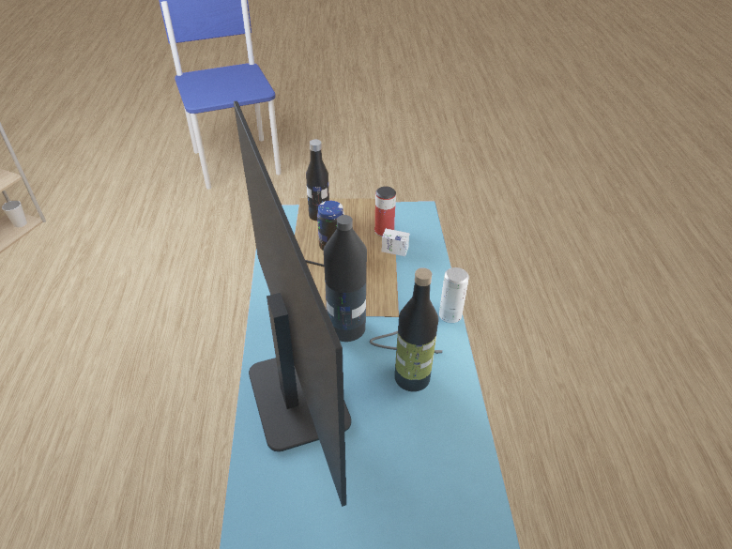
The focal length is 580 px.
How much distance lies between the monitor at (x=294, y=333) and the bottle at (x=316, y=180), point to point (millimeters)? 650
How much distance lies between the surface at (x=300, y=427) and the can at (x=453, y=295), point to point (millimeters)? 434
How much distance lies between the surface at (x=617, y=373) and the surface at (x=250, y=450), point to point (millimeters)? 1602
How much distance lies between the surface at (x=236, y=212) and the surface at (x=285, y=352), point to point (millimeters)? 1976
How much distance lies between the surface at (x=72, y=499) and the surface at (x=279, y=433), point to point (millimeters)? 1099
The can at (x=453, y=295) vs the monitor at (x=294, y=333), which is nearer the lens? monitor
